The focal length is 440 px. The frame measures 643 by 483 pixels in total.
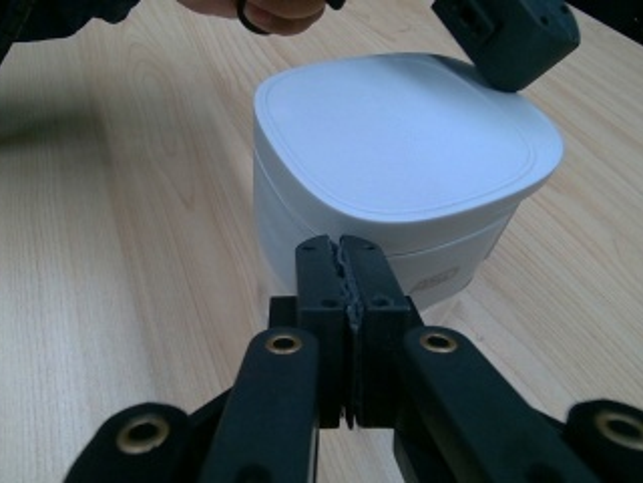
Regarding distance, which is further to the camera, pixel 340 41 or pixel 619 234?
pixel 340 41

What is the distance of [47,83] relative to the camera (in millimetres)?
315

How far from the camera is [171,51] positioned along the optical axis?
36.1cm

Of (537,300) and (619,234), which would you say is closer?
(537,300)

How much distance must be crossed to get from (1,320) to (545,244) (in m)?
0.296

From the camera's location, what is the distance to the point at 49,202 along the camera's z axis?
9.64 inches

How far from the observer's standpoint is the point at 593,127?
0.354 m

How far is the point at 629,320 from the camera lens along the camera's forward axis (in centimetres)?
23.9

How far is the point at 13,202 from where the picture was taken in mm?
242

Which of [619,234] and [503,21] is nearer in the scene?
[503,21]

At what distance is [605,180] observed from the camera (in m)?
0.314

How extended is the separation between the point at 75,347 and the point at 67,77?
0.759ft

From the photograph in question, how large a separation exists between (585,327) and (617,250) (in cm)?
6.8

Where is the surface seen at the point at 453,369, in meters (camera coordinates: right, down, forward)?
(0.019, 0.018, 0.063)

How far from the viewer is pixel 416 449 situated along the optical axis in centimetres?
6.8

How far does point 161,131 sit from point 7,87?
0.420 feet

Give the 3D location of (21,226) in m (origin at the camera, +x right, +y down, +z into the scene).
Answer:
(-0.166, -0.008, 0.232)

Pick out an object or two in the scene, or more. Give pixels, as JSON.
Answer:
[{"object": "tub", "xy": [400, 166]}]
